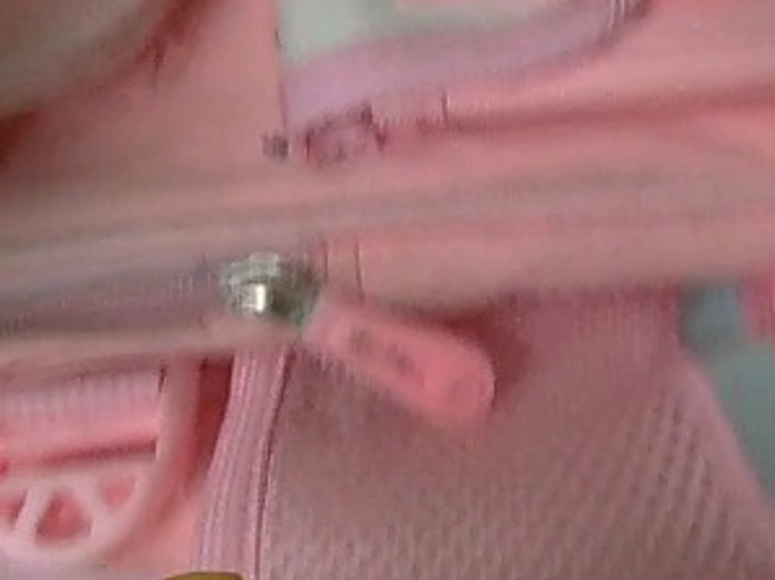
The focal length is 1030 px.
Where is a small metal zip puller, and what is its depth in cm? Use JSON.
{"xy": [427, 368], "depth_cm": 15.7}
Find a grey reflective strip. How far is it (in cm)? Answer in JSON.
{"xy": [758, 388], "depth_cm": 14.6}
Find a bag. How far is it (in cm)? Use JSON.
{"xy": [531, 139], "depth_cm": 16.4}
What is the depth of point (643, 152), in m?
0.16
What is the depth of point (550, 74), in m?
0.16
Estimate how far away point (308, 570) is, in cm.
14.2
